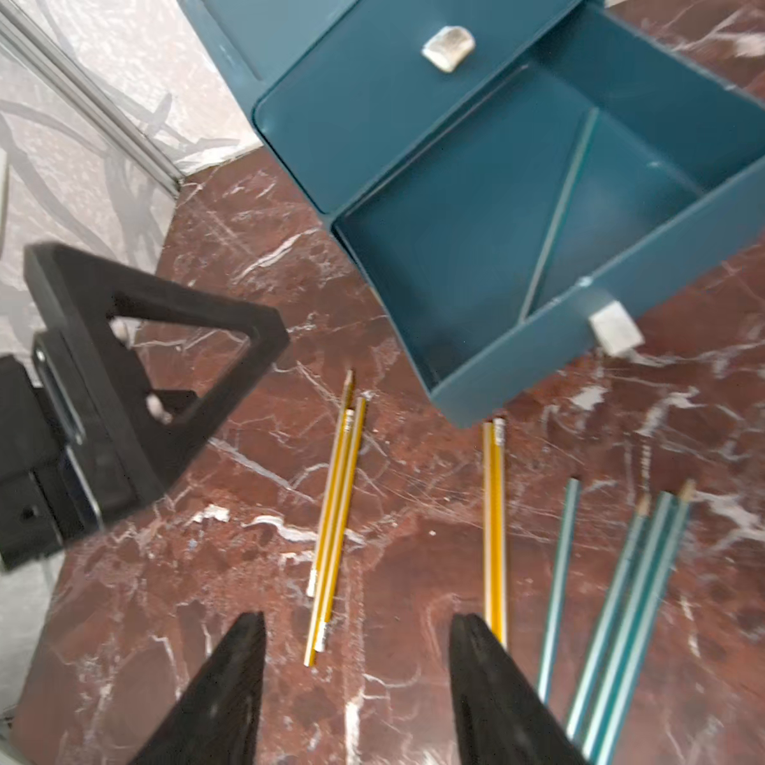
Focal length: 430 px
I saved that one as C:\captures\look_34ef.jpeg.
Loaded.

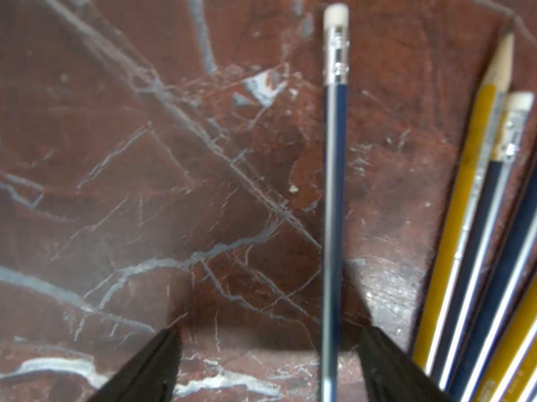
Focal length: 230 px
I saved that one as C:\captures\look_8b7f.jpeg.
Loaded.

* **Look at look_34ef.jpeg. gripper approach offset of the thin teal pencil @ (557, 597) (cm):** 12
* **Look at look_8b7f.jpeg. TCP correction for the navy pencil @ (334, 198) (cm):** 2 to the right / 5 up
